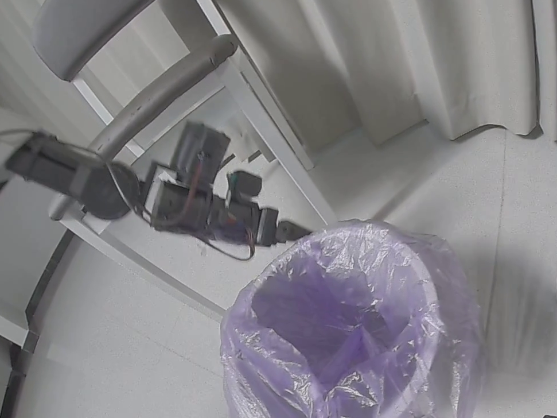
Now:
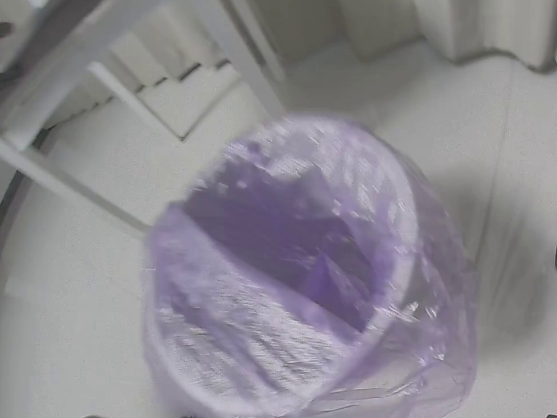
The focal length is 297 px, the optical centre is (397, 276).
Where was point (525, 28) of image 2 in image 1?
[509, 103]
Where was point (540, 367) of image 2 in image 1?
[555, 392]
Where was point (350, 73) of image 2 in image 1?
[368, 158]
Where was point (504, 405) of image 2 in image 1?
out of view
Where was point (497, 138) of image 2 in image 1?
[497, 202]
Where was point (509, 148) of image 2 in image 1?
[508, 210]
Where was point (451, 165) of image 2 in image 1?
[461, 231]
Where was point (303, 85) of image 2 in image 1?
[329, 172]
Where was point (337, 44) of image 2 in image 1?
[354, 132]
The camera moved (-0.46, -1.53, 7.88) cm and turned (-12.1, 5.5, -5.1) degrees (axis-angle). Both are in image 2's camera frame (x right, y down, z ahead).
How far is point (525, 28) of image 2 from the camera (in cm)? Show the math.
Match in image 1: (509, 103)
Lens distortion: too large to triangulate
Depth by eye ≈ 41.1 cm
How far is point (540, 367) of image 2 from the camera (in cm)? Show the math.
Match in image 1: (555, 392)
Lens distortion: too large to triangulate
Depth by eye ≈ 33.6 cm
